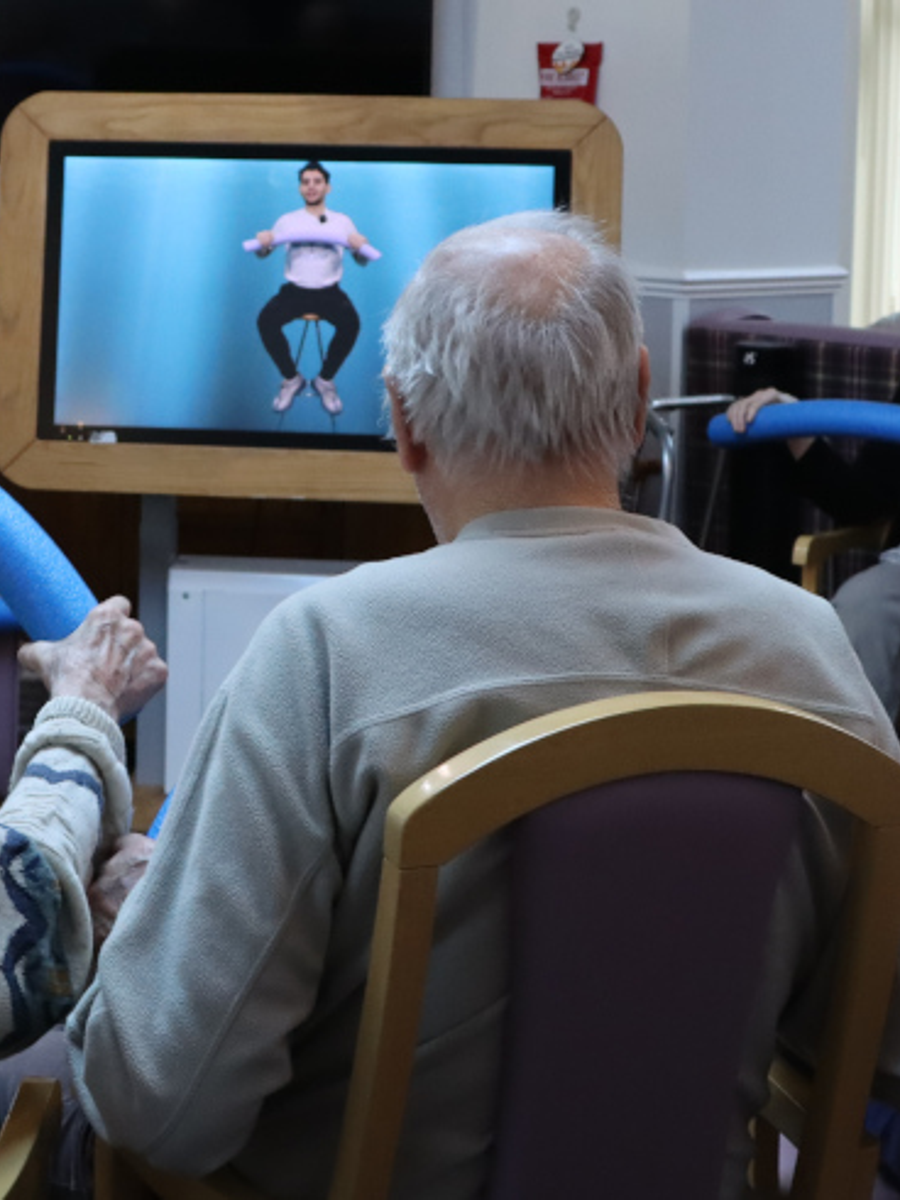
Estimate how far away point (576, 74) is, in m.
4.605
